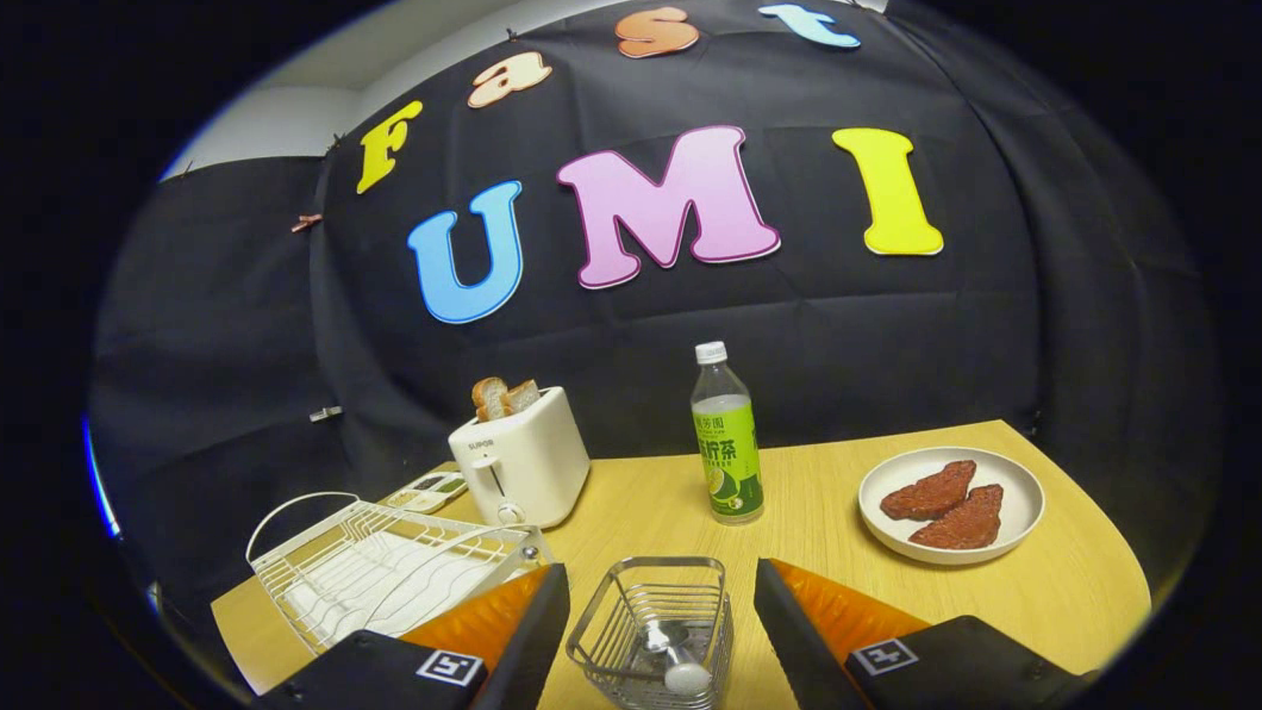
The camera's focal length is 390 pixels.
From where this photo was taken, how far away is the white toaster @ (520, 461)? [cm] Just the number.

42.2

How much jaw opening does the green-labelled bottle @ (726, 438) require? [cm] Just the number.

5.7

What's the distance to the green-labelled bottle @ (726, 438) from the camera position? [cm] Just the number.

35.9

